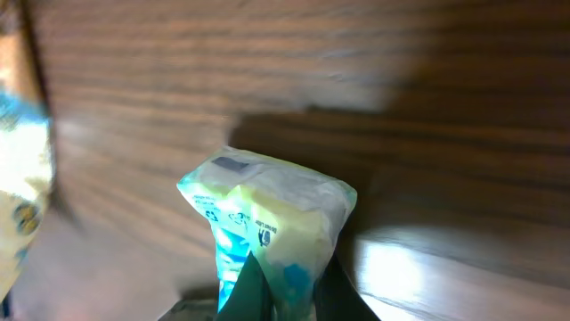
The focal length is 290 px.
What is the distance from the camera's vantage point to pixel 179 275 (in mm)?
163

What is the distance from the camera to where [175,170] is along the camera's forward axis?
0.126m

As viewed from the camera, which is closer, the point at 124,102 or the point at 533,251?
the point at 533,251

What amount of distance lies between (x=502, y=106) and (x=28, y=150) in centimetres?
21.7

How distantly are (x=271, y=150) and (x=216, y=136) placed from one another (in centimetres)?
2.3

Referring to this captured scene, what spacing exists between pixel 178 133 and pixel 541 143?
112mm

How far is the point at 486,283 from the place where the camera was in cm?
8.1

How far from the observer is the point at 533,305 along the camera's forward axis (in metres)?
0.077

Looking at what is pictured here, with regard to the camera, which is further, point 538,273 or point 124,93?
point 124,93

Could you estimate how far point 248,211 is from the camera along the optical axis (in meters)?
0.081

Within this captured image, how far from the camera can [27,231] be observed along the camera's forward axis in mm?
183

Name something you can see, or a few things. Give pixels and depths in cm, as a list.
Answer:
- packet (268, 209): 7.7 cm

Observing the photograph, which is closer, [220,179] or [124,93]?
[220,179]

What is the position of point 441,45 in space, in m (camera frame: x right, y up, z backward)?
(0.035, 0.025, -0.064)

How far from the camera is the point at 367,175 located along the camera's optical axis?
0.085 metres

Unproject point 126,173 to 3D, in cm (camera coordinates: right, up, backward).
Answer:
(-7.9, -0.7, -14.6)

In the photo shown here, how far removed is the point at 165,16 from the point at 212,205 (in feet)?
0.213

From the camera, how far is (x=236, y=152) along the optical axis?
0.326 feet
